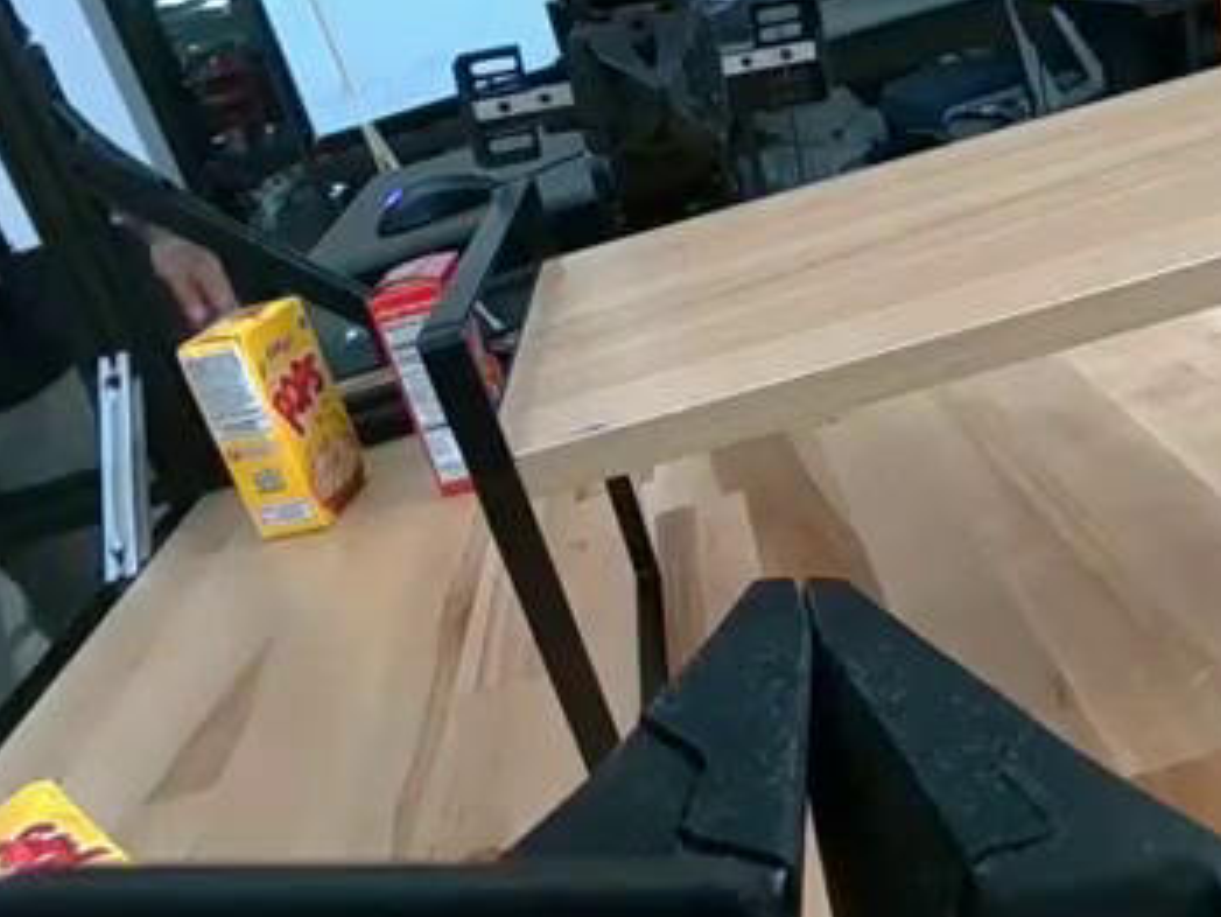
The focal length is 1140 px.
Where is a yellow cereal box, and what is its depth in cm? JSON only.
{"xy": [257, 372], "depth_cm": 62.4}
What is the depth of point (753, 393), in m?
0.26
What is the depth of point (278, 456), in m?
0.64
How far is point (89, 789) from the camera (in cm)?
46.5
